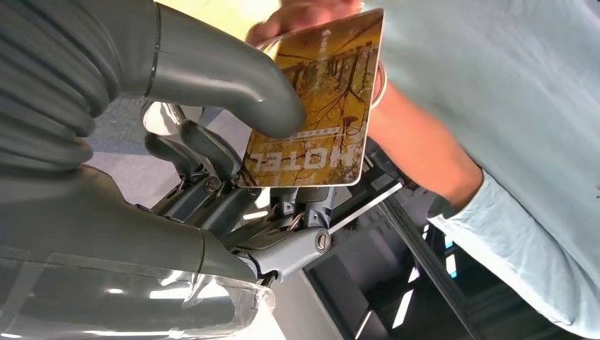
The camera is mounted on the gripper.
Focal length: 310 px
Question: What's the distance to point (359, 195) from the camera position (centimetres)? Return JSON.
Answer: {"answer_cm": 106}

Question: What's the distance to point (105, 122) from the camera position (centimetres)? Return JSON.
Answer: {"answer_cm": 145}

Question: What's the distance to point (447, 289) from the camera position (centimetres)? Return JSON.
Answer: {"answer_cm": 318}

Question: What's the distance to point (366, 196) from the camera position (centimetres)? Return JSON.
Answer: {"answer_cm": 106}

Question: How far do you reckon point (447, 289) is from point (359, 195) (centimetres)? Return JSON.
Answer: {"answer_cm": 276}

